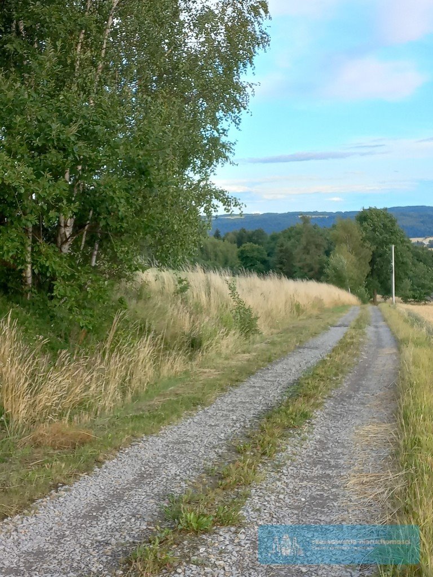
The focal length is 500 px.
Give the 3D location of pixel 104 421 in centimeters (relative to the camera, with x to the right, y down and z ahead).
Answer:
(-127, 151, 571)

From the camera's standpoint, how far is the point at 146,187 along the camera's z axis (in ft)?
22.6

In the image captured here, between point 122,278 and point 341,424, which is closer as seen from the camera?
point 341,424

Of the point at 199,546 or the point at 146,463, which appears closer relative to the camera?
the point at 199,546

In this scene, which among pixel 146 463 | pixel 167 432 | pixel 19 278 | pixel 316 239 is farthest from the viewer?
pixel 316 239

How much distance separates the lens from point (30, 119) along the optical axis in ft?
19.5

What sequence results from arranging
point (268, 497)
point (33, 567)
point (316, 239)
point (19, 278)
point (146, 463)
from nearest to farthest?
point (33, 567) < point (268, 497) < point (146, 463) < point (19, 278) < point (316, 239)

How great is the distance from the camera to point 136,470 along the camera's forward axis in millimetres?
4352

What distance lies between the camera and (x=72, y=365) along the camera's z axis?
648cm

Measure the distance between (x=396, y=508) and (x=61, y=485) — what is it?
2.53m

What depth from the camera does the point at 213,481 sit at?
161 inches

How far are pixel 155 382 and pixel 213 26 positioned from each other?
6450mm

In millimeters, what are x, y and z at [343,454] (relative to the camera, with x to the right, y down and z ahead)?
(1180, 1548, 4680)

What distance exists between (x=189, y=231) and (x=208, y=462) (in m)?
4.43

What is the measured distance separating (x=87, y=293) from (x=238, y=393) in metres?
2.60

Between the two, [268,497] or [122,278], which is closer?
[268,497]

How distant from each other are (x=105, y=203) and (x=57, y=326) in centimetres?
196

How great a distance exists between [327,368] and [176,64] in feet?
19.2

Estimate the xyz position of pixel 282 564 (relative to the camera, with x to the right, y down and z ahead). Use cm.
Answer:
(38, 160, 291)

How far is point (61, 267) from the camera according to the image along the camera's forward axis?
6.46m

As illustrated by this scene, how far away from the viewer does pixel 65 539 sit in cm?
318

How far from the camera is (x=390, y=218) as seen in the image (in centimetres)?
6819

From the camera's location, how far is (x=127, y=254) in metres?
7.15
